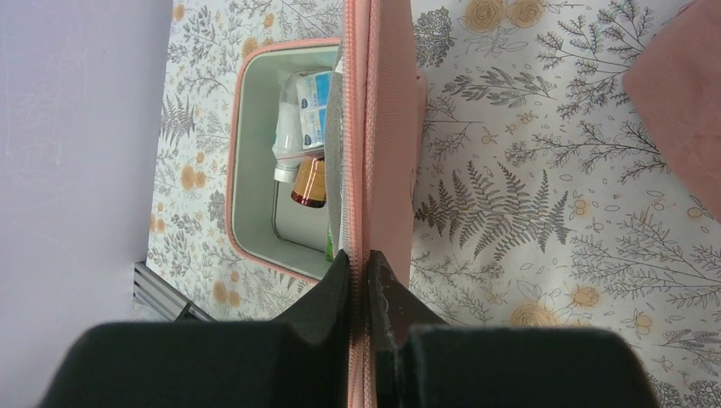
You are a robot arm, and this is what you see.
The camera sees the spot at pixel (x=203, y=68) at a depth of 632 millimeters.
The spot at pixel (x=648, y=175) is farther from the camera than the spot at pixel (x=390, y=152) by 163 millimeters.
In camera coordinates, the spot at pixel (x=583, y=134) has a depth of 324 millimeters.
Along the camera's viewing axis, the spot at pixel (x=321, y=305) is 85 millimeters out.
